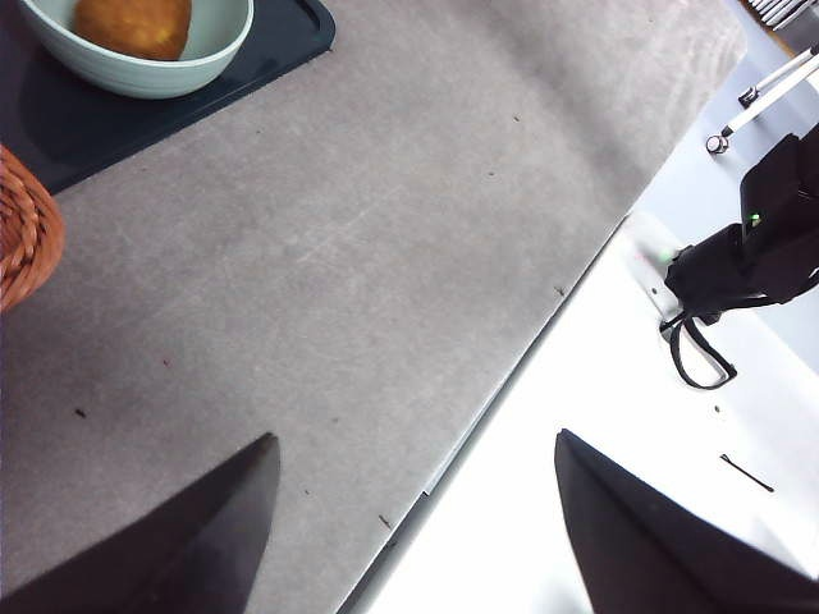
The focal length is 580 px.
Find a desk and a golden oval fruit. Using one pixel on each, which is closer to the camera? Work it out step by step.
Desk: pixel (385, 230), depth: about 39.0 cm
Golden oval fruit: pixel (135, 22), depth: about 30.9 cm
Compare the depths: 30.9 < 39.0
Answer: golden oval fruit
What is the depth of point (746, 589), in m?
0.068
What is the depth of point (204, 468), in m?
0.284
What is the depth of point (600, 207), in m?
0.508
